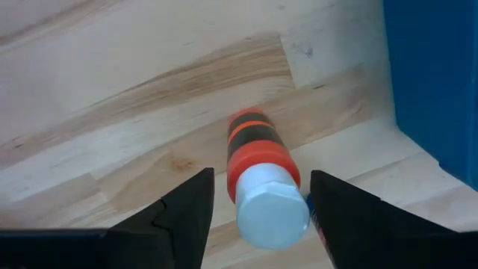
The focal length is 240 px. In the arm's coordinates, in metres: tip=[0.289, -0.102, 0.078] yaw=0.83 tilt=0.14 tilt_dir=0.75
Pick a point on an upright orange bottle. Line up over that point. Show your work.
Upright orange bottle: pixel (258, 168)
Spot straight below the gripper: (263, 179)
Gap right in the picture ≈ -0.005 m
Gap up in the picture ≈ 0.009 m
Picture right, in the arm's axes = (cos(yaw), sin(yaw)) = (cos(0.83), sin(0.83)) = (0.675, 0.738)
Picture up, in the arm's axes = (-sin(yaw), cos(yaw)) = (-0.738, 0.675)
Move = gap right · picture right + gap up · picture up = -0.005 · (0.675, 0.738) + 0.009 · (-0.738, 0.675) = (-0.010, 0.002) m
Goal = tip + move = (0.289, -0.102) + (-0.010, 0.002) = (0.279, -0.100) m
Distance to move = √((-0.010)² + 0.002²) = 0.010 m
Already lined up (within 0.02 m)? 0.010 < 0.02, so yes
